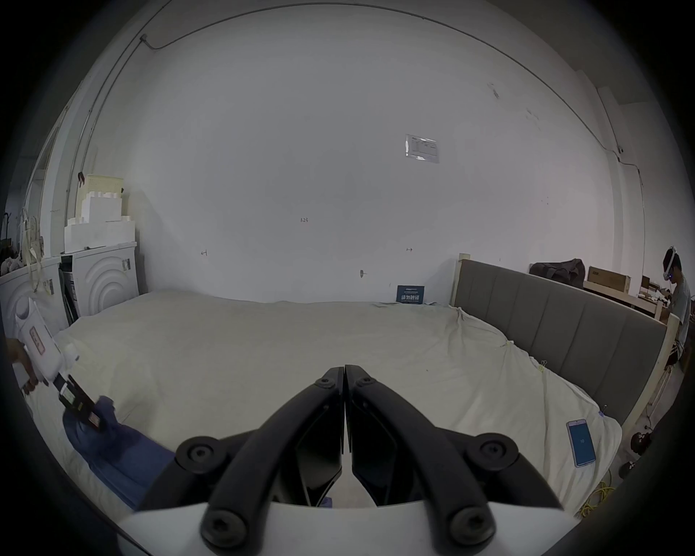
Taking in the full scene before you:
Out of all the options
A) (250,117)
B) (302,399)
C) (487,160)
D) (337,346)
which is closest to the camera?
(302,399)

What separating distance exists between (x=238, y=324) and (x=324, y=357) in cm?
42.6

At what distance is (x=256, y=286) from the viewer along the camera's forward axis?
114.8 cm

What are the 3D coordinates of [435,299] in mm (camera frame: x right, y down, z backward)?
(565, 132, -1247)

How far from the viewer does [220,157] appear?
968 millimetres

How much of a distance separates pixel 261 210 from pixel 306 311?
0.625 metres

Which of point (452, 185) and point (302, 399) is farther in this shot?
point (452, 185)

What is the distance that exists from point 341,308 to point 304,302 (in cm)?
25.7

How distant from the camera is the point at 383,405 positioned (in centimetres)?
6.7

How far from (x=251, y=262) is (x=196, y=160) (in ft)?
2.637

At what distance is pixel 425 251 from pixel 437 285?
232 mm

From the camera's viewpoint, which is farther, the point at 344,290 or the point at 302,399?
the point at 344,290

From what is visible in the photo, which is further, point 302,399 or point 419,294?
point 419,294

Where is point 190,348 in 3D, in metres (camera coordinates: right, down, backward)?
(-0.532, 0.234, -0.538)

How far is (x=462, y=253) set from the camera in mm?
1201

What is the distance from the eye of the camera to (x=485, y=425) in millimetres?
323

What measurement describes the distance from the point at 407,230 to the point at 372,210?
0.768 ft

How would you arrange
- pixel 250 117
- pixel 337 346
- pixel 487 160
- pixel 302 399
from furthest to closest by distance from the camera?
pixel 487 160, pixel 250 117, pixel 337 346, pixel 302 399

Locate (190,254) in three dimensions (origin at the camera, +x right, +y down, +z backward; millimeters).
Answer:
(-1019, -157, -1075)

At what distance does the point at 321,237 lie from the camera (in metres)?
1.123

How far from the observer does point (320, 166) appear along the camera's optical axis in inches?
40.90

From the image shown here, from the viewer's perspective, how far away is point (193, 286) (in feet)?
3.662

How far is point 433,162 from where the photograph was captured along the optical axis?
1071 millimetres
